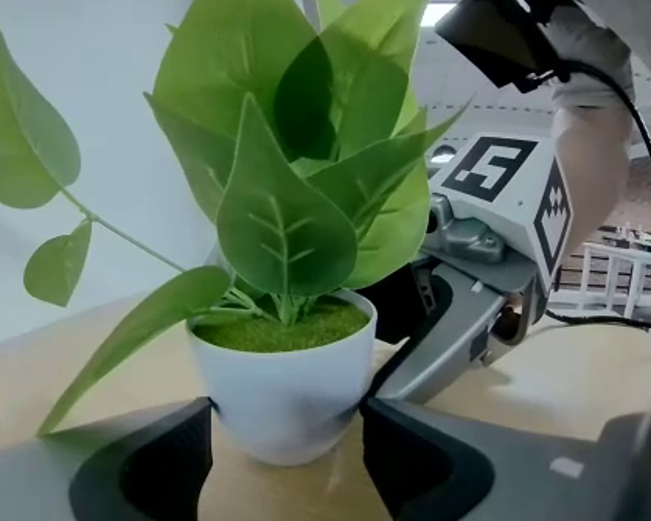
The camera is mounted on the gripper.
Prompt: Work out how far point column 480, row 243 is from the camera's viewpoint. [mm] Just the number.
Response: 134

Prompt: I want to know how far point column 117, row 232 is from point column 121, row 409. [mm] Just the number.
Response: 489

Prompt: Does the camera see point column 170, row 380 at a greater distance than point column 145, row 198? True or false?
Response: false

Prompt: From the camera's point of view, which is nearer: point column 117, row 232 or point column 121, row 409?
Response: point column 121, row 409

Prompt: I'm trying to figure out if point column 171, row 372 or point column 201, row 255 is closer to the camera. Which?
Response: point column 171, row 372

